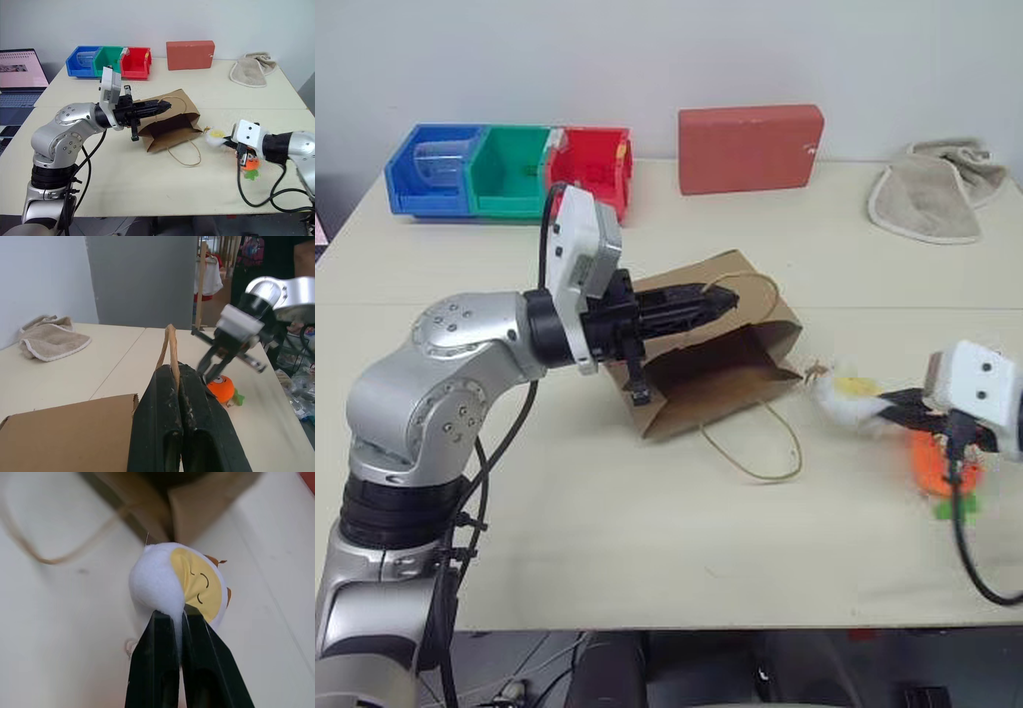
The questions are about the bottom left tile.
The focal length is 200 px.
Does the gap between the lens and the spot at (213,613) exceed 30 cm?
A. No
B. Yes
A
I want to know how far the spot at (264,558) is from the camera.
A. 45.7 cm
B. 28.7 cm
B
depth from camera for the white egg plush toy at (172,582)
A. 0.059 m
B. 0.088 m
B
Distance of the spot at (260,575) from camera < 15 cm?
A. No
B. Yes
A
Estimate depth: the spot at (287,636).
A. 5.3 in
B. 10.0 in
B
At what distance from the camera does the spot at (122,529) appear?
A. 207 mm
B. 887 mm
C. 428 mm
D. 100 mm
A
